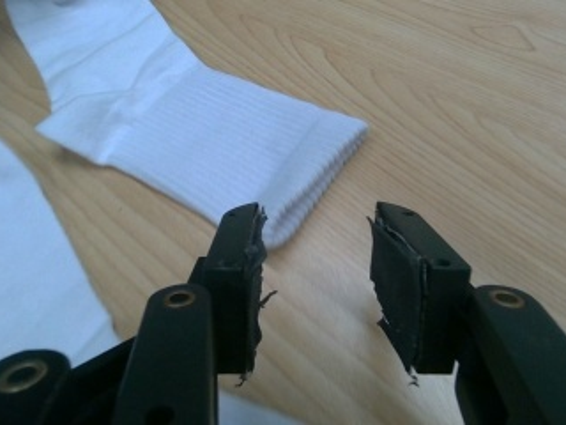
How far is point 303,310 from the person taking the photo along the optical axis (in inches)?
5.44

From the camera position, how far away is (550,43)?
0.587ft

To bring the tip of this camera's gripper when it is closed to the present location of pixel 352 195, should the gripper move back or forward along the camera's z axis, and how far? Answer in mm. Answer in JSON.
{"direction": "forward", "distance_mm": 45}

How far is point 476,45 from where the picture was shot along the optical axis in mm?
186

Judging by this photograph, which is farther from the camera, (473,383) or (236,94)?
(236,94)

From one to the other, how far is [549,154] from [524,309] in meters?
0.11

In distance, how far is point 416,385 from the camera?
121mm

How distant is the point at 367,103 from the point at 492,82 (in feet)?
0.19

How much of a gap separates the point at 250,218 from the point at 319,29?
15.9 cm

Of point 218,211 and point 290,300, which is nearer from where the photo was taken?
point 290,300

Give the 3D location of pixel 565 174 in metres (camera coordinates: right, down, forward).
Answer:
(0.108, -0.015, 0.146)

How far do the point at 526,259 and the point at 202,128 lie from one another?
14.8cm

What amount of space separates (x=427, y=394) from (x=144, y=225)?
127 mm

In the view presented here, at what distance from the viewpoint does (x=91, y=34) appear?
0.24 meters

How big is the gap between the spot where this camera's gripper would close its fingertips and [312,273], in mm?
36

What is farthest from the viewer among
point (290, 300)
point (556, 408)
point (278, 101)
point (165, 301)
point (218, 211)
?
point (278, 101)

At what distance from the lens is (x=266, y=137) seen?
7.06 inches

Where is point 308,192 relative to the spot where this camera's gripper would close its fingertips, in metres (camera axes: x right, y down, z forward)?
(0.001, -0.015, 0.043)

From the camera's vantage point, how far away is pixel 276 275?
14.7 centimetres

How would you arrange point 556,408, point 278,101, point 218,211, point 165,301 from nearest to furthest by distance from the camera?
1. point 556,408
2. point 165,301
3. point 218,211
4. point 278,101

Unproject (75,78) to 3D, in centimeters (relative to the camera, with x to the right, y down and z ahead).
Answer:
(-12.2, -7.9, 22.5)

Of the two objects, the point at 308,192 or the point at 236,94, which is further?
the point at 236,94

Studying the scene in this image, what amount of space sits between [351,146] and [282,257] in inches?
2.25

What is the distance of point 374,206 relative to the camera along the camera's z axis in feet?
0.50

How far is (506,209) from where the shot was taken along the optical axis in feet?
0.47

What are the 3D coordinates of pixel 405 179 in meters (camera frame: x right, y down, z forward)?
(0.050, -0.013, 0.157)

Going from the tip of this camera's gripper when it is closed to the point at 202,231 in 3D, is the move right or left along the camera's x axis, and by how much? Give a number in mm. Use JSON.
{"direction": "left", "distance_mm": 43}
